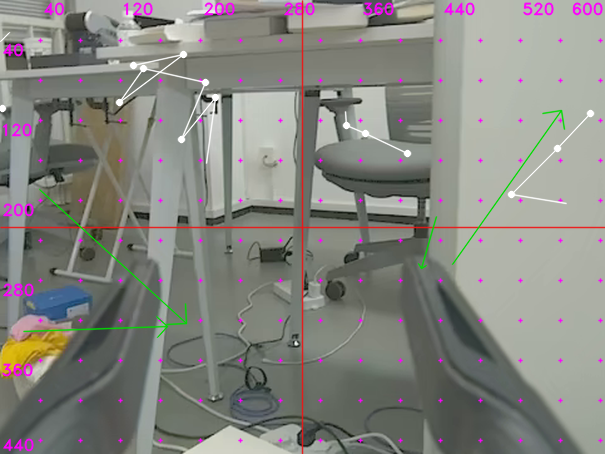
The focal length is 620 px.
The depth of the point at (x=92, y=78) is 1.31 m.
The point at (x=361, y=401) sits 1.44 m from the camera.
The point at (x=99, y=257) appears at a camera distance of 2.58 m.
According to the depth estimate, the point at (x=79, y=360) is 0.08 m from the camera.
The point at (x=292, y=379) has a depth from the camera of 1.56 m.
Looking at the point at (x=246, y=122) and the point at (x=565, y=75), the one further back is the point at (x=246, y=122).
